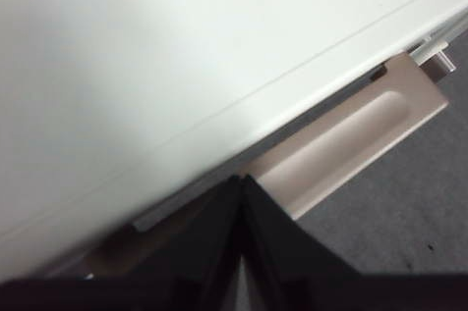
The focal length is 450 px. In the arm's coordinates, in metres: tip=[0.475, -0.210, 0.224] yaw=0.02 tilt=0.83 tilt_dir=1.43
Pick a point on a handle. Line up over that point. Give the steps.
Handle: pixel (350, 138)
Where the gripper would land: (242, 210)
Error right in the picture ≈ 0.040 m
Error up in the picture ≈ 0.028 m
Picture right, in the arm's axes = (cos(yaw), sin(yaw)) = (cos(0.02), sin(0.02)) = (1.000, 0.020)
Picture up, in the arm's axes = (-sin(yaw), cos(yaw)) = (-0.020, 1.000)
Move = error right × picture right + error up × picture up = 0.040 × (1.000, 0.020) + 0.028 × (-0.020, 1.000) = (0.039, 0.029) m
Target = tip + move = (0.475, -0.210) + (0.039, 0.029) = (0.514, -0.181) m
Distance to move = √(0.039² + 0.029²) = 0.049 m
Lined up before the move (within 0.02 m)? 0.049 ≥ 0.02, so no
